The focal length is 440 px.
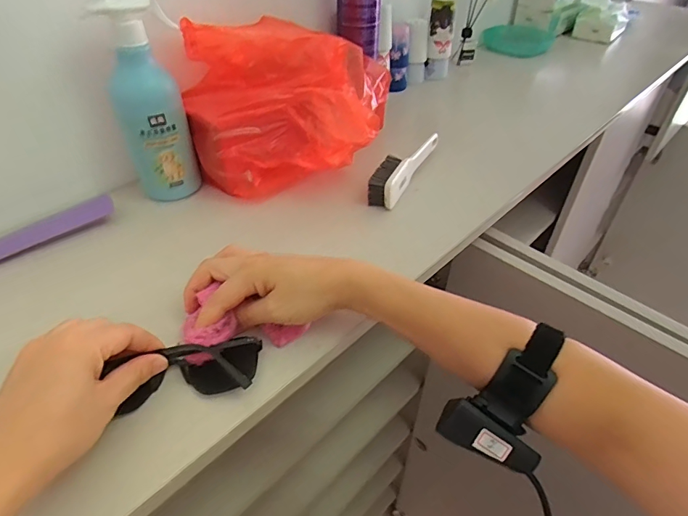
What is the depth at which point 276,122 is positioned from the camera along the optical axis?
0.50 meters

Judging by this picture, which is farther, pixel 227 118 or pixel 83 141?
pixel 83 141

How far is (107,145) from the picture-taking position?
59.1 cm

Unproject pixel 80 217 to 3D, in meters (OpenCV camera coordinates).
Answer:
(-0.298, -0.046, 0.499)

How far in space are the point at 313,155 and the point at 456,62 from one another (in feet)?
1.86

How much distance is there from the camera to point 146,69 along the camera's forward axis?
0.46 meters

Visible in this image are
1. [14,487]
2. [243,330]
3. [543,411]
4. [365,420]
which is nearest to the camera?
[14,487]

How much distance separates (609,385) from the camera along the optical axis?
29.1 cm

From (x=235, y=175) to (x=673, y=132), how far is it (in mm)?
1638

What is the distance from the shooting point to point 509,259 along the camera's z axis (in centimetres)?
54.4

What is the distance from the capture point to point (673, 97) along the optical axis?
1220 millimetres

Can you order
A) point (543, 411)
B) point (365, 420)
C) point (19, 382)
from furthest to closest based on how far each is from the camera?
point (365, 420), point (543, 411), point (19, 382)

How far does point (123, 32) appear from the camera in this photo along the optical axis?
435mm

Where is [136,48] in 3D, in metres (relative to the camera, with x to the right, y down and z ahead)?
(-0.210, -0.211, 0.445)

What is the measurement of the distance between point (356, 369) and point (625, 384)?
0.38m

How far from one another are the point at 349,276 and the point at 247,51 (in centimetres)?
32.0

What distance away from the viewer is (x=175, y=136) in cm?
49.1

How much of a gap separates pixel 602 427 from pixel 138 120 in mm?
498

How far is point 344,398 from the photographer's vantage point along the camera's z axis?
23.98 inches

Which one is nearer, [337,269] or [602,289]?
[337,269]

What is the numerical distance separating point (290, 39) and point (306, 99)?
7.0cm

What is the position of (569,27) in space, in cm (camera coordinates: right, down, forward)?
(57.4, -58.6, 111.9)
